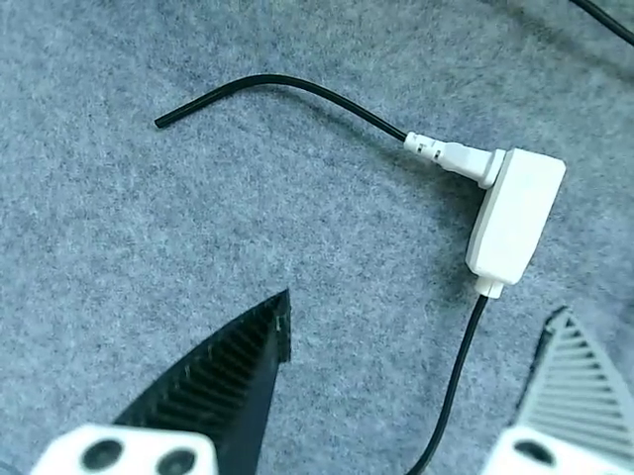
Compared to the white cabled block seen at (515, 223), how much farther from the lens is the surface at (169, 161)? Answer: 51 mm
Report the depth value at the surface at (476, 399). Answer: 193 mm
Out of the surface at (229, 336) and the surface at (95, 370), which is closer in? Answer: the surface at (229, 336)
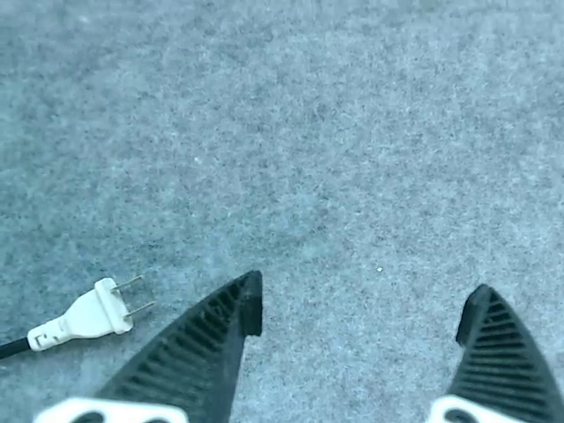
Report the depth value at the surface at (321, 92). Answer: 190 mm
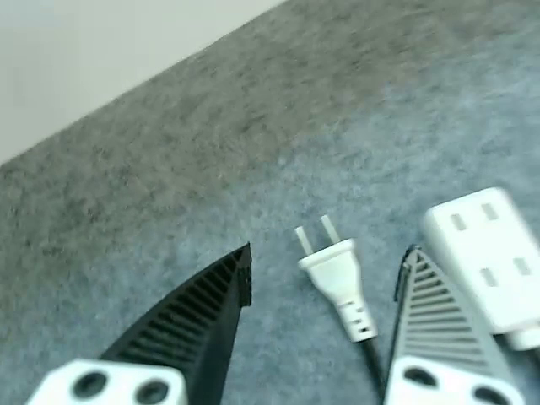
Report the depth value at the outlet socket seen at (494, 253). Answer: 138 mm
